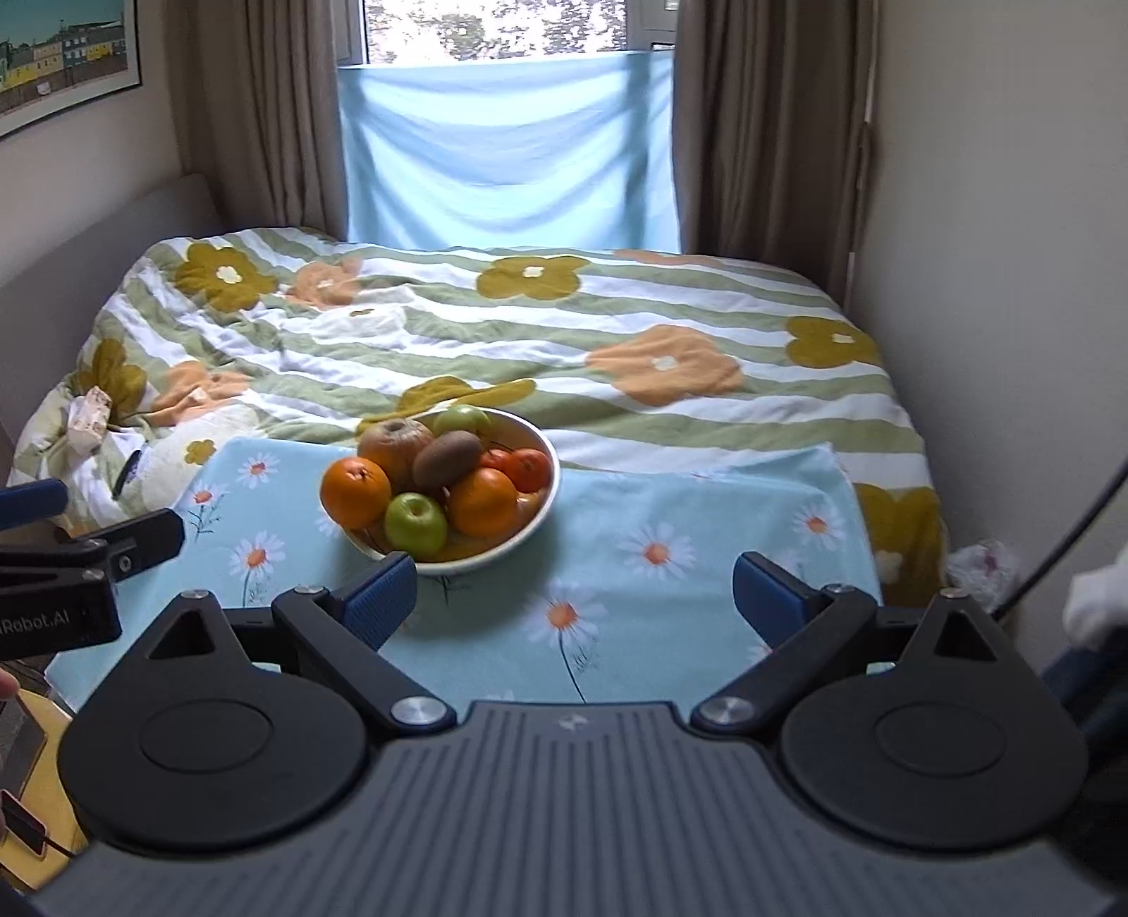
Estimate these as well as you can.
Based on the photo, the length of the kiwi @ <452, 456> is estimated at 0.066 meters.
